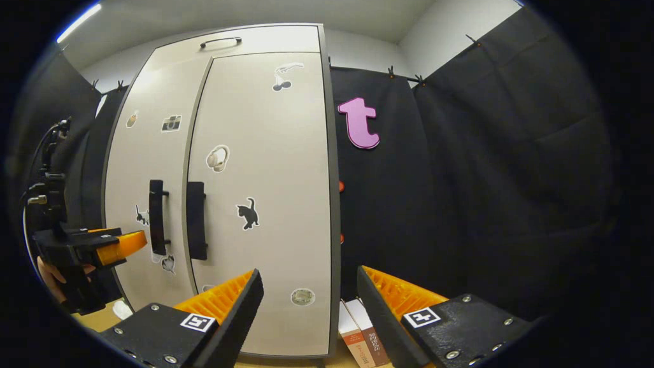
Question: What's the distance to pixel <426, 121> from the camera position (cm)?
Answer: Roughly 93.2cm.

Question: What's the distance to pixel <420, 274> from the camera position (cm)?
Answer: Roughly 77.0cm.

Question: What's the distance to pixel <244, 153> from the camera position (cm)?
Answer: Roughly 31.6cm.

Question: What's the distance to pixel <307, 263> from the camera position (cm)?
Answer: Roughly 31.5cm.

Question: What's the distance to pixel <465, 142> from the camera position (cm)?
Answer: Roughly 71.4cm.

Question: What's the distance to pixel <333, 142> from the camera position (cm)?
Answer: Roughly 34.7cm.

